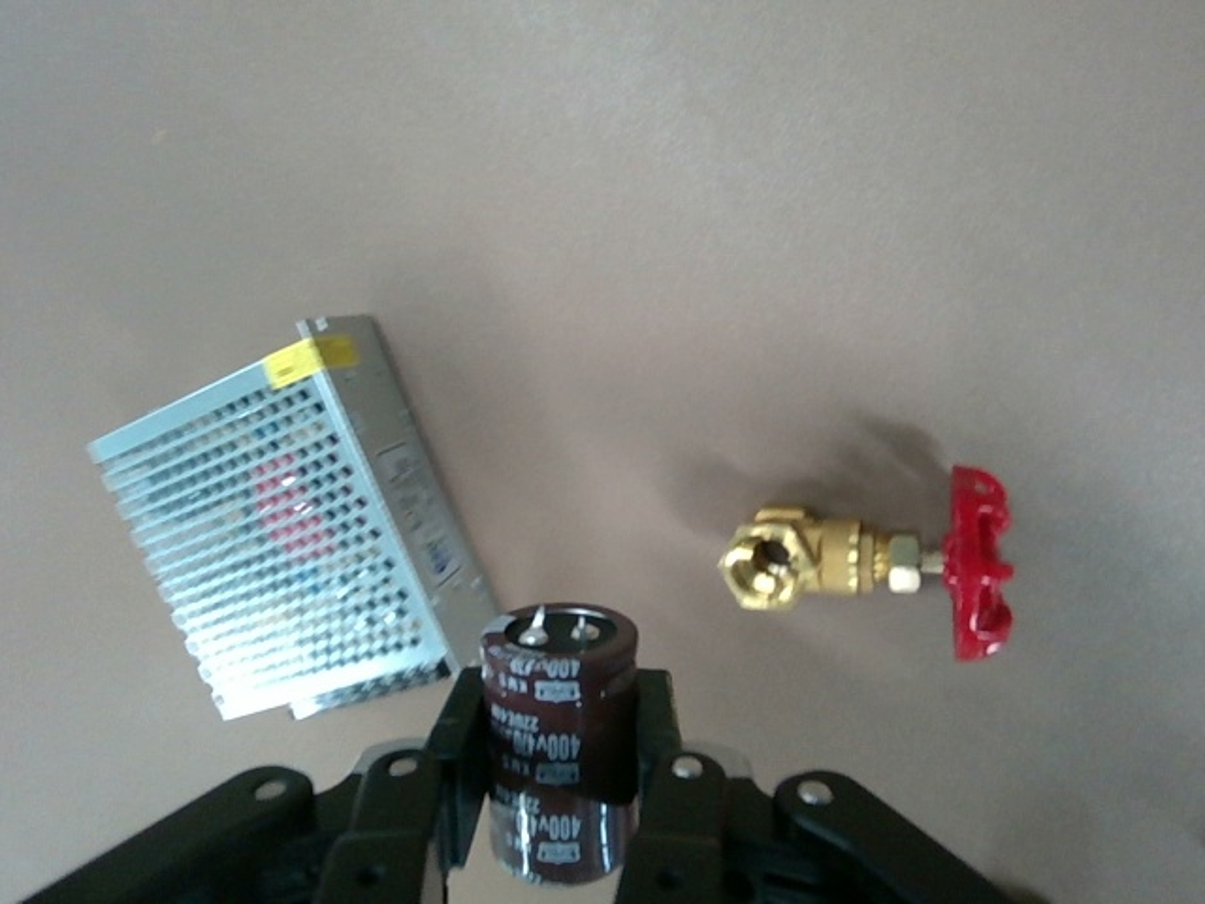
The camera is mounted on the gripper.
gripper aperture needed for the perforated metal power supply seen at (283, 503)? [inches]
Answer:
Roughly 4.2 in.
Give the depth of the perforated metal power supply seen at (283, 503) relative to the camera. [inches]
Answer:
9.3 in.
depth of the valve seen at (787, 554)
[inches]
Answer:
The valve seen at (787, 554) sits about 8.4 in away.
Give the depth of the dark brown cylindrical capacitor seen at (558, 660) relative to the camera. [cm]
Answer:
Roughly 13.0 cm.
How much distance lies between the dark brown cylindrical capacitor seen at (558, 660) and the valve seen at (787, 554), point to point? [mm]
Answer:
The distance is about 103 mm.
